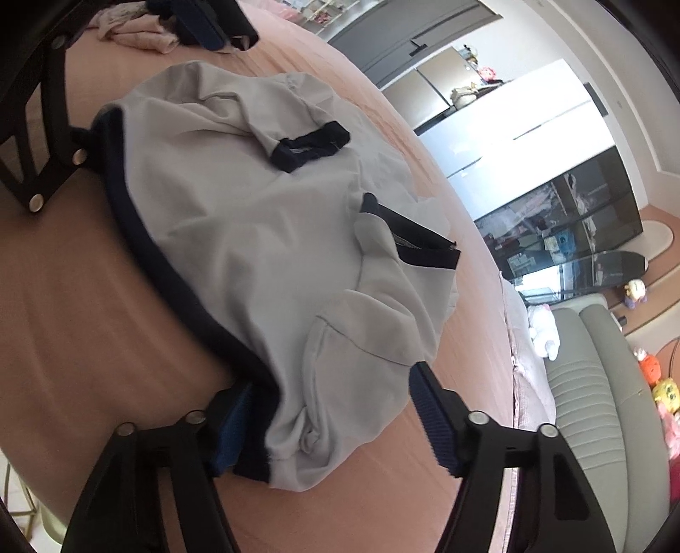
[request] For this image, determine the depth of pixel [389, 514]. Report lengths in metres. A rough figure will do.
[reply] 0.12
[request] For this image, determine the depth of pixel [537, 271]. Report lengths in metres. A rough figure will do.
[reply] 1.68
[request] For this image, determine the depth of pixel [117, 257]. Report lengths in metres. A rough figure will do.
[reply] 0.07
